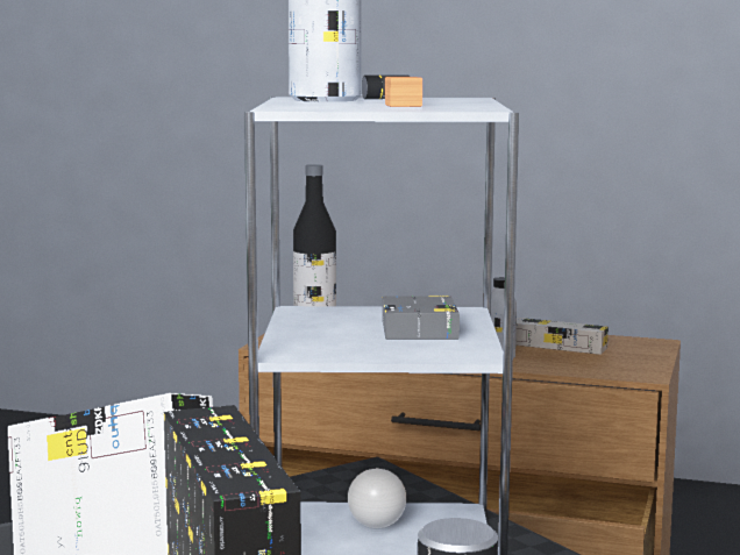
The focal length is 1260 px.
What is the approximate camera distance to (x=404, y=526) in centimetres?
143.0

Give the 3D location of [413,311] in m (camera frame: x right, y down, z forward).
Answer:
(0.045, 0.035, 1.303)

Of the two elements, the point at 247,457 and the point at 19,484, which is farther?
the point at 19,484

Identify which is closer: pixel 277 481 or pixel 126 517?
pixel 277 481

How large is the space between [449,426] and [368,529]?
23.38 inches

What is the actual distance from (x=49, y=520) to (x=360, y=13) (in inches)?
23.63

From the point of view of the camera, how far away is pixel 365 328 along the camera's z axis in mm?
1348

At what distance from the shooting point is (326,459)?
2.263 m

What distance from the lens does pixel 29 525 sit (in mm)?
1173

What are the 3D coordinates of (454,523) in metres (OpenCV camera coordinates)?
(0.079, 0.230, 1.177)

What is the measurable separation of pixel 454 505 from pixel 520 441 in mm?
530

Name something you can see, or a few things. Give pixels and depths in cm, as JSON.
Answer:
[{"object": "ball", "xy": [377, 498], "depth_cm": 139.1}, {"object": "box", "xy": [420, 318], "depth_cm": 129.5}, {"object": "block", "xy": [404, 91], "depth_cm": 123.1}]

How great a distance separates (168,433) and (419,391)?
1181 millimetres

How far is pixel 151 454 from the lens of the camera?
110.6 cm

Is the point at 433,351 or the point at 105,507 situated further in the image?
the point at 433,351

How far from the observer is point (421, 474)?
2.214 m

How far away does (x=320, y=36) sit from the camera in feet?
4.262

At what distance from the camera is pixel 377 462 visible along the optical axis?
1666mm
